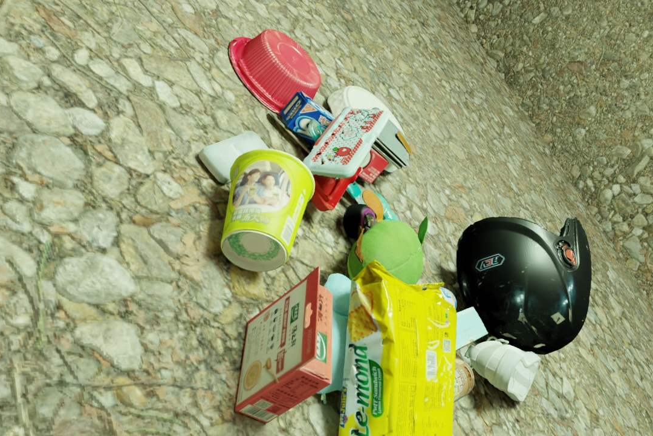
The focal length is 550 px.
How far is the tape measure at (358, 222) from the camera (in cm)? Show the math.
Opposite edges: (356, 204), (356, 239)
Real size: about 5.7 cm
Size in the image = 239 - 204 = 35 px
Distance from the camera = focal length * real size / size in the image = 550 * 5.7 / 35 = 89.6 cm
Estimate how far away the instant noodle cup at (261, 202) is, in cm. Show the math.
Opposite edges: (267, 148), (267, 271)
Real size: about 15.1 cm
Size in the image = 271 - 148 = 123 px
Distance from the camera = focal length * real size / size in the image = 550 * 15.1 / 123 = 67.5 cm
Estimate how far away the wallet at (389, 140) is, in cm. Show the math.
Opposite edges: (380, 133), (408, 164)
Real size: about 8.1 cm
Size in the image = sqrt((408 - 380)^2 + (164 - 133)^2) = 42 px
Distance from the camera = focal length * real size / size in the image = 550 * 8.1 / 42 = 106.1 cm
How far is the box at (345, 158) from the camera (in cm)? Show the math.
Opposite edges: (380, 109), (318, 209)
Real size: about 18.1 cm
Size in the image = sqrt((380 - 318)^2 + (209 - 109)^2) = 118 px
Distance from the camera = focal length * real size / size in the image = 550 * 18.1 / 118 = 84.4 cm
